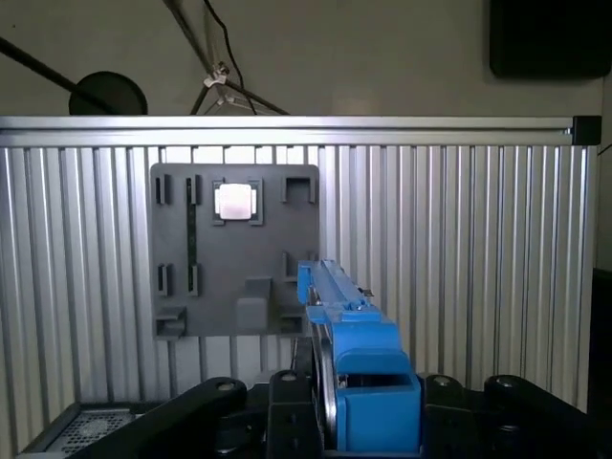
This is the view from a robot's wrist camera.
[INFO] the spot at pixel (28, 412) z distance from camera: 46.3 centimeters
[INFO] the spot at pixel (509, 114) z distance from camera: 132.9 centimeters
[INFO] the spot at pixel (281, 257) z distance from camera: 46.9 centimeters
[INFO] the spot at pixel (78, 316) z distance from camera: 46.1 centimeters
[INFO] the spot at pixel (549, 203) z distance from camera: 51.2 centimeters
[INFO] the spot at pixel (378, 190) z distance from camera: 48.7 centimeters
